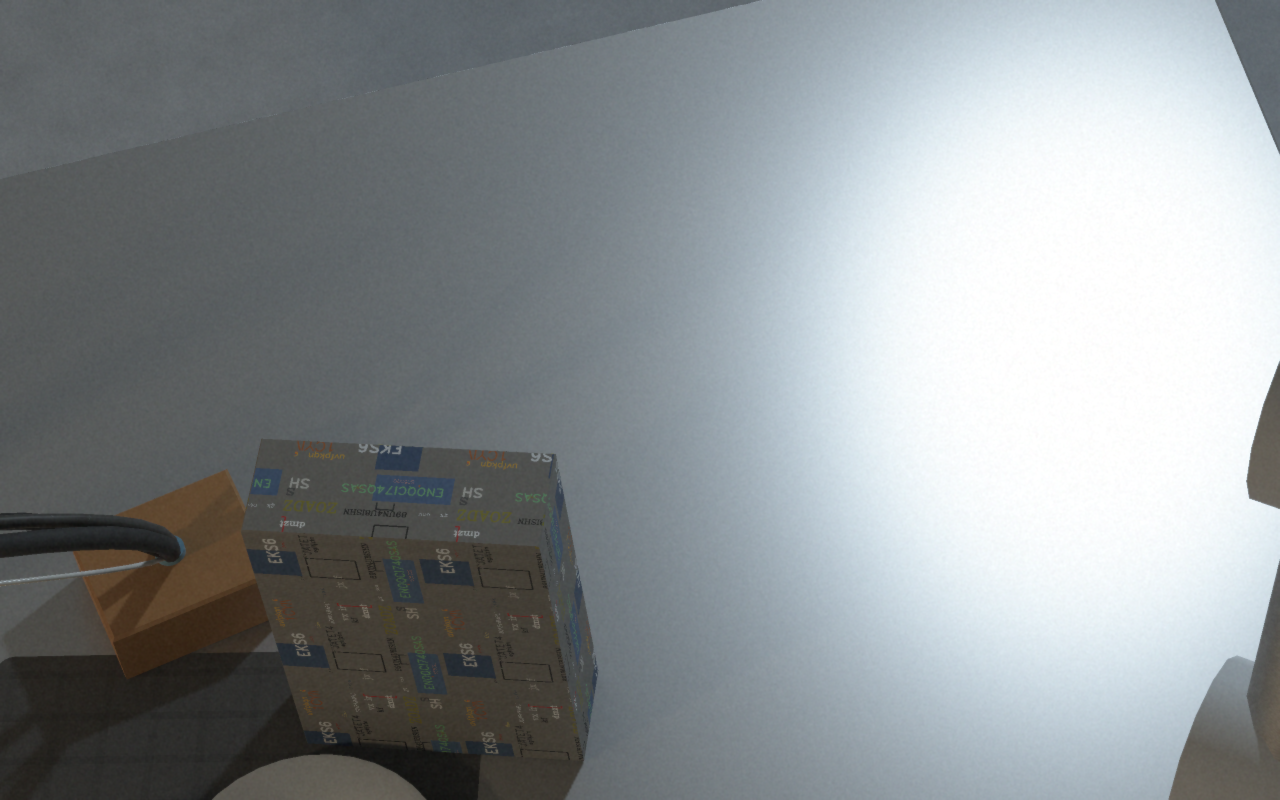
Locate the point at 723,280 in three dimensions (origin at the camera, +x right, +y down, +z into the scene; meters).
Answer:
(0.052, -0.075, 2.534)

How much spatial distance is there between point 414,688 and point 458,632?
0.072 metres

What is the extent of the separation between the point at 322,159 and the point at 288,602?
18.52 inches

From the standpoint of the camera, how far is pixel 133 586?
238.6cm

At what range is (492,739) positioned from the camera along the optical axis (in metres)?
2.332

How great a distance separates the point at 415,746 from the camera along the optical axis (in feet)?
7.711

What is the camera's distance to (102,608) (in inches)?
93.68

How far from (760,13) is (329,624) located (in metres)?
0.613

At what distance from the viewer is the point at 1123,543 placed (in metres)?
2.392

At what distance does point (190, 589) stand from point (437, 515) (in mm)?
263

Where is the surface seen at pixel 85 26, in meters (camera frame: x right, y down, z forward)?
(-0.525, -0.354, 3.824)

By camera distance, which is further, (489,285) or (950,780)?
(489,285)

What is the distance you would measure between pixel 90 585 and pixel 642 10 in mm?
1494

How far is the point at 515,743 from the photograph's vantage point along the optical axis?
2.332m

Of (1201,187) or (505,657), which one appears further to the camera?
(1201,187)

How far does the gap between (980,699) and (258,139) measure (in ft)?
2.093

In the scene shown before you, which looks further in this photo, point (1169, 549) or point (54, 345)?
point (54, 345)

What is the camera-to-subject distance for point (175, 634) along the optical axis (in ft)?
7.830

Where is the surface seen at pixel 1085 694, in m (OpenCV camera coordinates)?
(0.258, 0.170, 2.334)

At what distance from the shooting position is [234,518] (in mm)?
2408

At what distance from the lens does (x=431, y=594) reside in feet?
7.252
